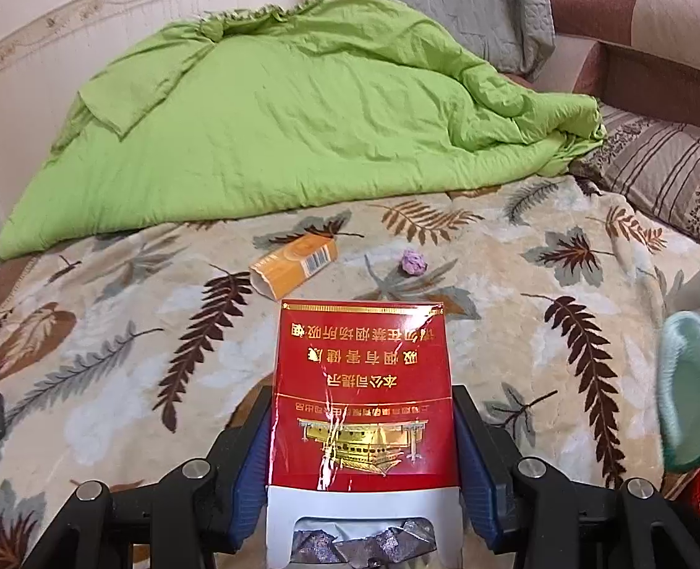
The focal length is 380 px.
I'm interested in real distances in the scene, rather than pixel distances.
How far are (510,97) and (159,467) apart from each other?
0.838 meters

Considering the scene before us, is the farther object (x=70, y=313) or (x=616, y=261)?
(x=616, y=261)

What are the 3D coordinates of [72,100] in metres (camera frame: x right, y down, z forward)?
(-0.760, -0.505, 0.739)

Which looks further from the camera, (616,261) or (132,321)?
(616,261)

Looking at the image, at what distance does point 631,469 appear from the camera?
0.207 metres

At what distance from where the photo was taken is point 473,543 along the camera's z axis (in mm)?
189

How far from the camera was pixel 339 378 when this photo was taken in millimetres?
107

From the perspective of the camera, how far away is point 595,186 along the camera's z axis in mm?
633

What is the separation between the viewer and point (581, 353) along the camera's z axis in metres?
0.302

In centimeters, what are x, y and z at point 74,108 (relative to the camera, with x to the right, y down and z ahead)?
(-60.4, -38.7, 60.1)

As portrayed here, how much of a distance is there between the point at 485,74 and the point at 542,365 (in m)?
0.676

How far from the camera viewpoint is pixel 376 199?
621 millimetres

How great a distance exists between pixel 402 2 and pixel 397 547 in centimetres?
99.7

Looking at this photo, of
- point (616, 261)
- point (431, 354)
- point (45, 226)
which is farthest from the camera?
point (45, 226)

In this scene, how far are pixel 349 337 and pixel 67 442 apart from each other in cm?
31.0

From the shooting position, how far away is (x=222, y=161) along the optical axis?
0.591m

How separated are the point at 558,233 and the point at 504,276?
16.9 cm

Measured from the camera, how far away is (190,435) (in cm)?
26.3

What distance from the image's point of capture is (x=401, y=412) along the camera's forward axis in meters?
0.102

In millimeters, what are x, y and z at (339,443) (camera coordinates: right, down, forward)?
(-3, 43, 97)

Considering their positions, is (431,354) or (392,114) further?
(392,114)

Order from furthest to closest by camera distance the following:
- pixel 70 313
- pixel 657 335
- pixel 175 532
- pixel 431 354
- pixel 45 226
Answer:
pixel 45 226 > pixel 70 313 > pixel 657 335 > pixel 431 354 > pixel 175 532

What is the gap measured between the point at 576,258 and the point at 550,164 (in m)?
0.341
